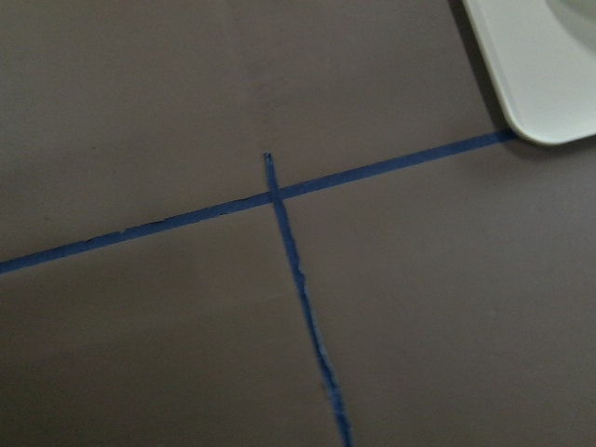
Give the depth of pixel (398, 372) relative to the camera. Maybe 349 millimetres.
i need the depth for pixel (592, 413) Somewhere near 337 millimetres.
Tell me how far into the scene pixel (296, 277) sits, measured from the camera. Maybe 361 millimetres.
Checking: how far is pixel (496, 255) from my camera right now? About 353 millimetres.
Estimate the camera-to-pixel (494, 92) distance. It's 365 millimetres away.
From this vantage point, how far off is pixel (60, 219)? About 380 millimetres.
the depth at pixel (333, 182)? Somewhere near 366 millimetres.
